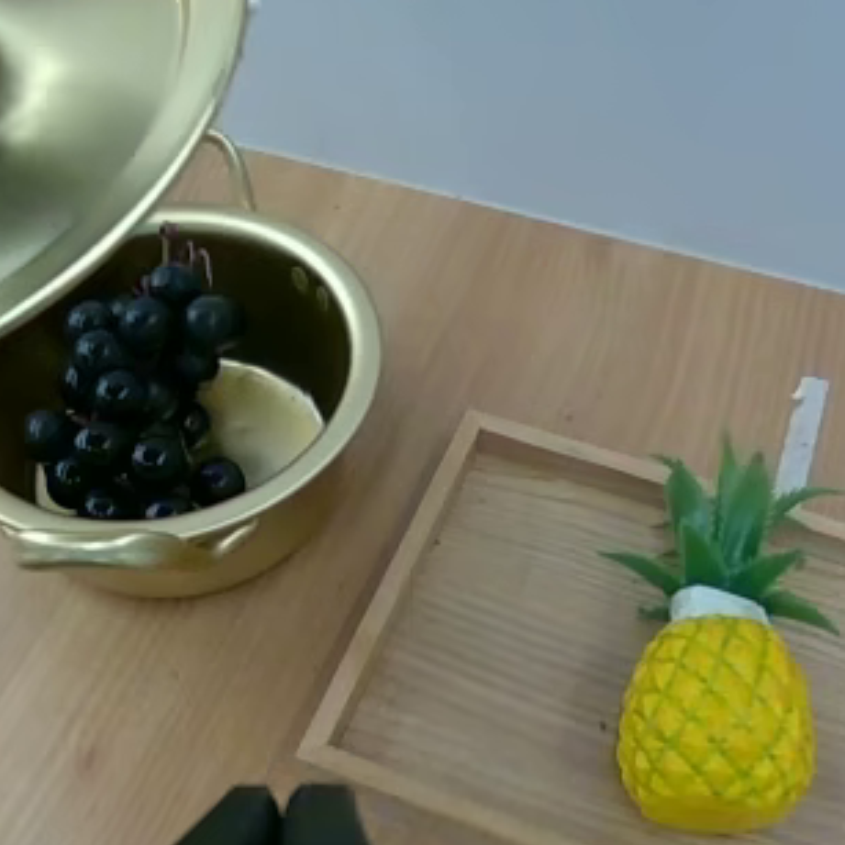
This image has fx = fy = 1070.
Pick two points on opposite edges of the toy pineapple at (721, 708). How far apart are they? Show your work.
Actual span ~ 11.4 cm
Edges: (717, 485), (724, 832)
Span in pixels = sqrt((724 - 717)**2 + (832 - 485)**2) = 347 px
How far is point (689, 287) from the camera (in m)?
0.493
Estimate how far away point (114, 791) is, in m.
0.363
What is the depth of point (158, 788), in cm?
36.3
